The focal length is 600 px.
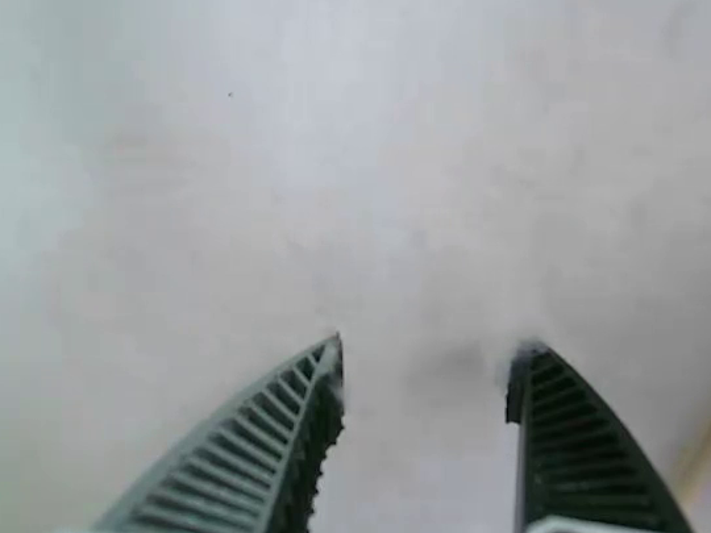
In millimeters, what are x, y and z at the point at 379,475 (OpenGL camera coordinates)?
(5, -47, -136)

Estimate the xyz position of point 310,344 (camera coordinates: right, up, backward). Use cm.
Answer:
(-1.0, -1.7, -13.5)

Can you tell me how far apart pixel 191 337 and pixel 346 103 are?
64 mm

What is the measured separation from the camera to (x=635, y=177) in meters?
0.124

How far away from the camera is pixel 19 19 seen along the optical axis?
5.48 inches

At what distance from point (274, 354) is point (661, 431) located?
0.085m

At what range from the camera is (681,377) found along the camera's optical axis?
0.414 ft

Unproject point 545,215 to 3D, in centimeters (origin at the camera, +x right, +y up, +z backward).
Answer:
(4.1, 1.1, -12.7)

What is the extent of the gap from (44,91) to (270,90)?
0.054 metres

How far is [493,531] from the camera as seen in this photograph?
0.134 meters

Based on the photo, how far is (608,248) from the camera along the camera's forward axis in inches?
4.95

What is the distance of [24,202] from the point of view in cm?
14.3

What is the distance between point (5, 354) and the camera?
0.147 m

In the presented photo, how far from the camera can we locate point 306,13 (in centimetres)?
13.0

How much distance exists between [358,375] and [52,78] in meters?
0.099

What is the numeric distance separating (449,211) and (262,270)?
1.73 inches

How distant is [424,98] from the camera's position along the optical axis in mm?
128

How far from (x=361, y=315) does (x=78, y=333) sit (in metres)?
0.068
